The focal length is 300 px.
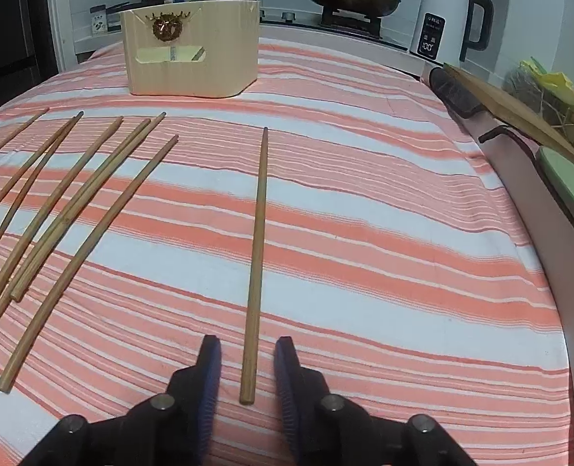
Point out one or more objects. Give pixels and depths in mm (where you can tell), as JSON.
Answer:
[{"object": "single chopstick", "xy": [255, 259], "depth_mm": 158}, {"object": "beige holder box", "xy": [190, 51], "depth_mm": 292}, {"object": "white kettle", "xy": [450, 22]}, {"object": "cutting board", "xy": [511, 110]}]

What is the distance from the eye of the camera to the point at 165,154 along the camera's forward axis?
0.742 feet

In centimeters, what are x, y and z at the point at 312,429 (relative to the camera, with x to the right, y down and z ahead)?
(0.8, 5.0, 6.6)

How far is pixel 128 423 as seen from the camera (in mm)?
57

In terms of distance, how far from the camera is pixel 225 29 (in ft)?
0.903

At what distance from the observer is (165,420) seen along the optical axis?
6.0 centimetres

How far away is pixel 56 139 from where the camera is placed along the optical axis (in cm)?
24.5

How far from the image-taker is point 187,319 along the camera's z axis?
0.419 ft

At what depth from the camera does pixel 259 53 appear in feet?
1.797

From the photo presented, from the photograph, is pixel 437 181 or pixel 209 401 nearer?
pixel 209 401

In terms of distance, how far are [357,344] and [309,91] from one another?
345 mm

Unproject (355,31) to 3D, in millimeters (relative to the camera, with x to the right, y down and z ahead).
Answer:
(222, -603, 739)

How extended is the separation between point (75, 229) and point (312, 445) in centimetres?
18.0

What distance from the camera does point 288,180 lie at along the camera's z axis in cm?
21.4

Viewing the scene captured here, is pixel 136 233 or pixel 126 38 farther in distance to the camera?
pixel 126 38

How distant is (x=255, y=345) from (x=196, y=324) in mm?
29

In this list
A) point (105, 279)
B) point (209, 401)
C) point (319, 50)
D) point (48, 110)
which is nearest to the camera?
point (209, 401)

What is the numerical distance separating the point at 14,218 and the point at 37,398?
14.9cm
